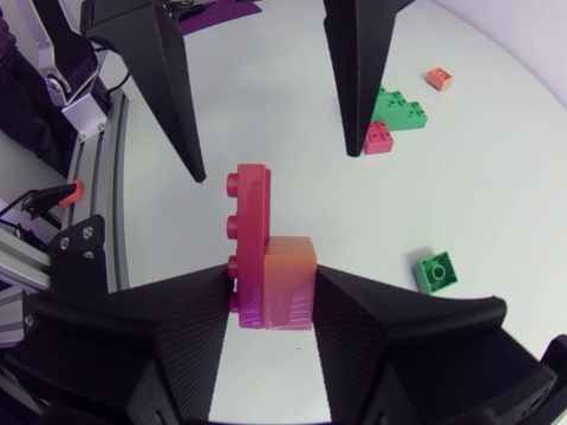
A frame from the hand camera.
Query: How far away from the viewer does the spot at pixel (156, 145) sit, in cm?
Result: 33.6
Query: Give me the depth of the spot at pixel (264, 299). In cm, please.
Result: 9.9
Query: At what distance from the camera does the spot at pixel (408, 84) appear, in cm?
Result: 34.6
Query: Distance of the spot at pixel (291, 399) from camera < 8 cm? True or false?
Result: False.
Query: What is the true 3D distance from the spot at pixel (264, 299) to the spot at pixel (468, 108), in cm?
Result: 40.9
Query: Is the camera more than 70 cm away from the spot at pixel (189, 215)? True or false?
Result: False.
